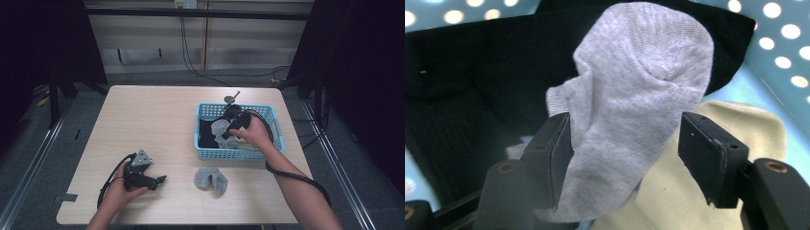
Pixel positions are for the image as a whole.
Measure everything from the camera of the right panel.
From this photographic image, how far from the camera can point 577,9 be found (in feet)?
0.427

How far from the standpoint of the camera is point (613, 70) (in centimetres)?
11.9

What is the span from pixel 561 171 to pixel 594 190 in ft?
0.194

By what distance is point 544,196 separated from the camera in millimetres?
71

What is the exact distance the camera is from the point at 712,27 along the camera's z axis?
12.8cm

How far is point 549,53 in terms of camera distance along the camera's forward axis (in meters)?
0.133

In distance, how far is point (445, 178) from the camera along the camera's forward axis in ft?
0.349

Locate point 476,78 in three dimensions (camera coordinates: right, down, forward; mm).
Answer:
(-84, -24, 133)

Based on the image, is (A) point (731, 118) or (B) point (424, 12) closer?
(B) point (424, 12)

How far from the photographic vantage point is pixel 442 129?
0.115m

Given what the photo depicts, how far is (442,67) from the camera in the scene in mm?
118

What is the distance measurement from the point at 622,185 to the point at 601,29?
98 mm

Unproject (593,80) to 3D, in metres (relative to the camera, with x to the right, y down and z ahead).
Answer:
(-0.008, -0.020, 0.122)

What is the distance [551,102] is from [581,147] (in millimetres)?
33

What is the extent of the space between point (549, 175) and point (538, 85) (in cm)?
8.1

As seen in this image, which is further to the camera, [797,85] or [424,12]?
[797,85]

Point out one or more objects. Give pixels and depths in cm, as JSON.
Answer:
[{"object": "light grey sock", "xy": [635, 100], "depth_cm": 12.0}, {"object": "basket", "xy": [787, 58], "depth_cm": 12.1}, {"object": "cream cloth", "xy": [672, 192], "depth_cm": 13.7}]
